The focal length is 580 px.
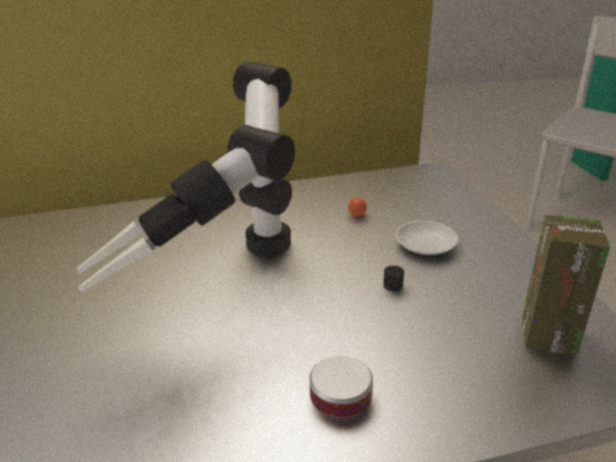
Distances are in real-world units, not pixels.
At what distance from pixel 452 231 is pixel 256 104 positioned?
1.506 feet

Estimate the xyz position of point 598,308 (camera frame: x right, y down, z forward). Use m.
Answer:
(0.464, 0.123, 0.928)

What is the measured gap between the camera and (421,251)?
1.04 metres

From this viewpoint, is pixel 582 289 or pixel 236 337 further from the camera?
pixel 236 337

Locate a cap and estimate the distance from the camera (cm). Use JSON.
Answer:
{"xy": [393, 278], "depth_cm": 95.9}

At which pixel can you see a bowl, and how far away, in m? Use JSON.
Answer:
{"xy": [426, 237], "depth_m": 1.110}

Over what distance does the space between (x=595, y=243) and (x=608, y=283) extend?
5.590 feet

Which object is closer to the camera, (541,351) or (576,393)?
(576,393)

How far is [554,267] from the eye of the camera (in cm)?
77.3

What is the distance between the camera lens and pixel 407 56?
4.711ft

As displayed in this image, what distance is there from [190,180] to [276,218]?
300mm

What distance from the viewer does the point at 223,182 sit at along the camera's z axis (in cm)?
77.4

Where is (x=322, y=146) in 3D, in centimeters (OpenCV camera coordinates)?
(3.7, -21.7, 150.0)

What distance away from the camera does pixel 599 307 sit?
0.93 metres

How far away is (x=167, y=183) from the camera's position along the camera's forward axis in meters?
1.44

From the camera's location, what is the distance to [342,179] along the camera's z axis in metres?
1.34

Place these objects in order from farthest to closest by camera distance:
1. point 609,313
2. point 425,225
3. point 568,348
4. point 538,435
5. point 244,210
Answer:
point 244,210 → point 425,225 → point 609,313 → point 568,348 → point 538,435

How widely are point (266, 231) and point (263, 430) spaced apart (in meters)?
0.41

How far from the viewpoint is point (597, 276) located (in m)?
0.77

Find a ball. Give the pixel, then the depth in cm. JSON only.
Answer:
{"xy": [357, 206], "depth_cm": 116.4}

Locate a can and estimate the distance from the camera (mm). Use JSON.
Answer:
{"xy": [340, 386], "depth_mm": 746}
